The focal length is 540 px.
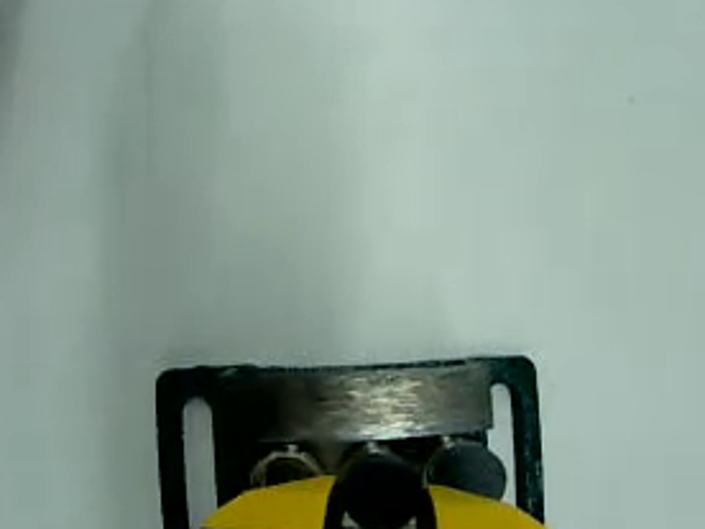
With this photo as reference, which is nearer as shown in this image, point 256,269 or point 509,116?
point 256,269

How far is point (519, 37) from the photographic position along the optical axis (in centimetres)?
23.1

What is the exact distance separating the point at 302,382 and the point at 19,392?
4.88 inches

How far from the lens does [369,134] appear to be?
215mm

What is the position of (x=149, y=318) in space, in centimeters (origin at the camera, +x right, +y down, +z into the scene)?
(-7.6, 2.1, 19.3)

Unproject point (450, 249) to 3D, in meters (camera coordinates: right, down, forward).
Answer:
(0.038, -0.006, 0.207)

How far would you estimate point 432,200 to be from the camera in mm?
211

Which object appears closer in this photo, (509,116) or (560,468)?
(560,468)

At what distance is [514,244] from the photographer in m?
0.209

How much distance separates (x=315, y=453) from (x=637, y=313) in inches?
5.75

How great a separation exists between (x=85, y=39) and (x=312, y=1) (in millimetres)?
110

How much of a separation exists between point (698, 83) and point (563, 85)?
89 mm

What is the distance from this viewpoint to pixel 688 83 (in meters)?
0.234

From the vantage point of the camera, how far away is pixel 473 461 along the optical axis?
5.01 inches

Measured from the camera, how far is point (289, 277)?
0.657 ft

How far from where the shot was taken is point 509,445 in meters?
0.189

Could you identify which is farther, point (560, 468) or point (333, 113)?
point (333, 113)

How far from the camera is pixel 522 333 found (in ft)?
0.660

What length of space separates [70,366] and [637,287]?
0.232m

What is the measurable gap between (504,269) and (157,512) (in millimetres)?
162

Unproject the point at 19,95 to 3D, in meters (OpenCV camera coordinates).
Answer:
(-0.157, -0.076, 0.210)
